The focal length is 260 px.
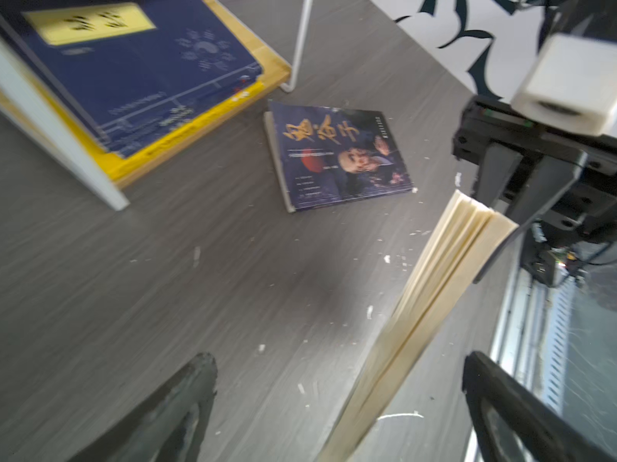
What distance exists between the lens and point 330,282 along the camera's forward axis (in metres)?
0.329

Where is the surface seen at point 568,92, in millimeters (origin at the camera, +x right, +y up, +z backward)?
(106, 53, -91)

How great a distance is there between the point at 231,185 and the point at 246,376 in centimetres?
20.7

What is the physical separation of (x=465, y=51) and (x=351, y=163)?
50.5cm

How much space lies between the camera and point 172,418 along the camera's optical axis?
3.22 inches

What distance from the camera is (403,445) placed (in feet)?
0.926

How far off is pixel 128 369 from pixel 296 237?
0.199 m

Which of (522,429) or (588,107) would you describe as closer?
(522,429)

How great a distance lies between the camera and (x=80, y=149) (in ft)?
0.697

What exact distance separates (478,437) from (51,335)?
0.324m

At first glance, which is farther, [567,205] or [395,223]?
[395,223]

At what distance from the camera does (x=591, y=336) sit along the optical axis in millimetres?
394

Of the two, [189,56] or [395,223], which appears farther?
[395,223]

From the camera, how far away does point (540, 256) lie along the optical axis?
16.31 inches

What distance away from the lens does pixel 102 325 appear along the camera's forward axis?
0.865 ft

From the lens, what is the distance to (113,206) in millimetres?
301

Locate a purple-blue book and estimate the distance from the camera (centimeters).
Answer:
[343,160], 38.5 centimeters

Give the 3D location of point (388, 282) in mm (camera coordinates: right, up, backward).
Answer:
(113, -66, -348)
